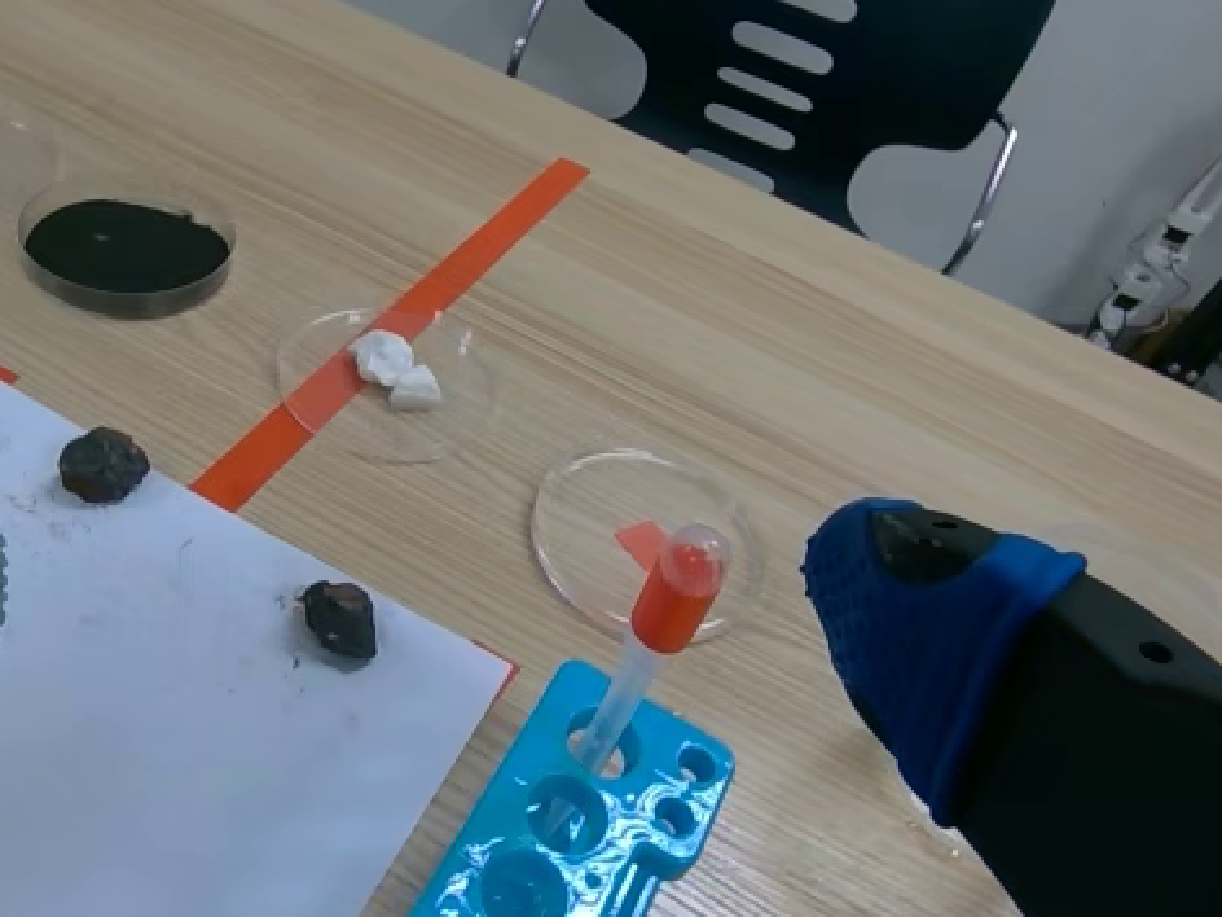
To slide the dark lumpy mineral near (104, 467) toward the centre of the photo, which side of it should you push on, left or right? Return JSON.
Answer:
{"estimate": "left"}
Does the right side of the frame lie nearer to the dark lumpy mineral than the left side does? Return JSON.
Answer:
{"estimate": "no"}
